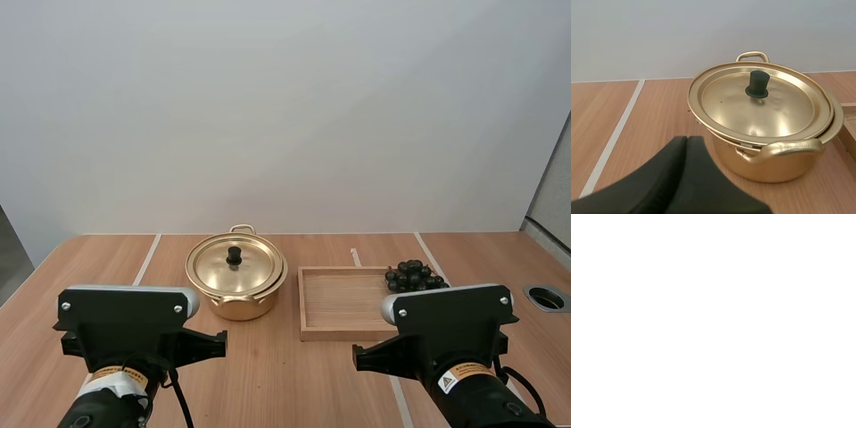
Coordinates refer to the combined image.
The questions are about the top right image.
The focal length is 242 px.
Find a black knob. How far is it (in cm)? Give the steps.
Location: (757, 84)
Endpoints: (756, 98), (758, 70)
Span in the image = sqrt((758 - 756)**2 + (98 - 70)**2) = 28 px
True span ~ 3.4 cm
Distance = focal length * true span / span in the image = 242 * 3.4 / 28 = 29.4 cm
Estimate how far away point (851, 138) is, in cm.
29.7
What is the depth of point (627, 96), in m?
0.448
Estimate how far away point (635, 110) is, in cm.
40.9
